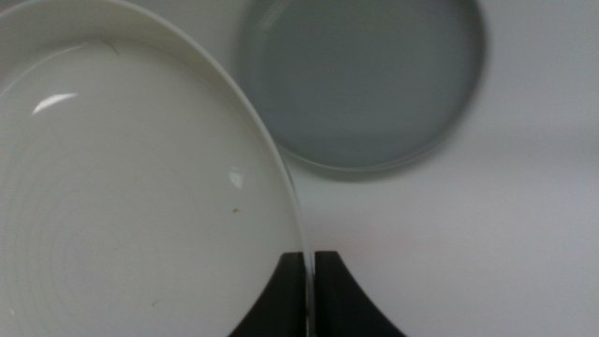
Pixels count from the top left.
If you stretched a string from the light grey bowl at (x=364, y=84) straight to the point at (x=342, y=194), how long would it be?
8.9 cm or so.

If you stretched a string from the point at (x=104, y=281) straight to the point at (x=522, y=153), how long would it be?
26.0 cm or so.

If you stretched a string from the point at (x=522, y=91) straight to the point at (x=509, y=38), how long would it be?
4.2 cm or so.

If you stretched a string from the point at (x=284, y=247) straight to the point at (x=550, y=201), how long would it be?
21.3 cm or so.

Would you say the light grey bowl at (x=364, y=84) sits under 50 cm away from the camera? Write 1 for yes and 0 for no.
1

